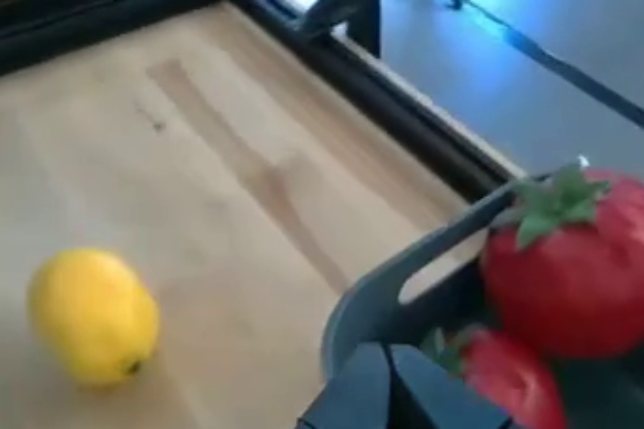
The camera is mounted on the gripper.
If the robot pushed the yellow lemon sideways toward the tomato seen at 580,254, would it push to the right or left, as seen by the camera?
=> right
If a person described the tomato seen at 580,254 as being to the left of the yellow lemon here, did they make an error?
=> yes
